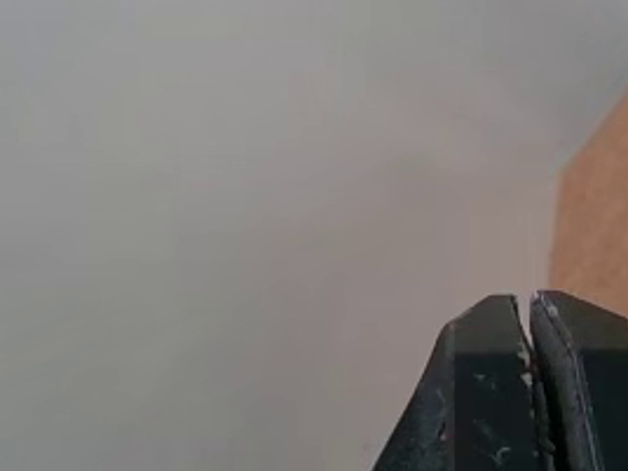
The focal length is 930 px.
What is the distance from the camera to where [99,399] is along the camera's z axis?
0.102 metres

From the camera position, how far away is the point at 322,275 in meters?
0.121

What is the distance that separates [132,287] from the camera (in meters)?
0.111

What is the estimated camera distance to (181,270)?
0.115 m

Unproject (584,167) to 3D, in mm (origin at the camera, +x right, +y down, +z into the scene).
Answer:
(44, -11, 146)

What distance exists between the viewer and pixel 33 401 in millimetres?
100

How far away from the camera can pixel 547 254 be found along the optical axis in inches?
5.56

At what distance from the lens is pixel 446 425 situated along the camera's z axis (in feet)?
0.229

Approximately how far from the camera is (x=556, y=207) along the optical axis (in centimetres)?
14.9

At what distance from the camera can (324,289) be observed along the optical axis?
120mm

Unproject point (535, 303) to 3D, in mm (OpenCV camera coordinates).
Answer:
(22, 7, 88)
